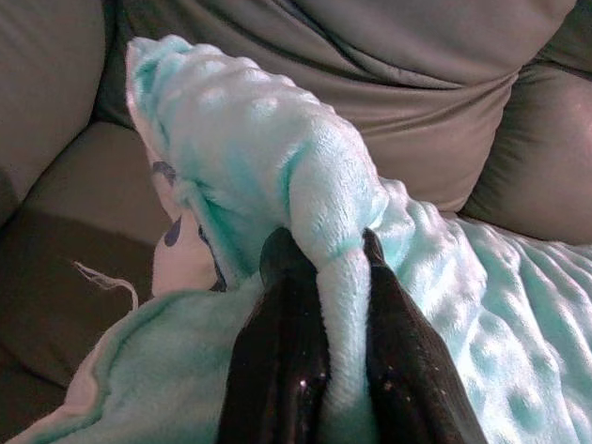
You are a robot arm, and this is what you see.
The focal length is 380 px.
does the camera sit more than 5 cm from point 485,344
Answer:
yes
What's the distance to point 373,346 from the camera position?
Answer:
6.1 cm
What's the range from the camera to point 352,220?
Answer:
7.7 cm
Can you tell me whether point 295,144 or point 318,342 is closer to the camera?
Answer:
point 318,342
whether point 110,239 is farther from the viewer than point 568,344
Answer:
yes
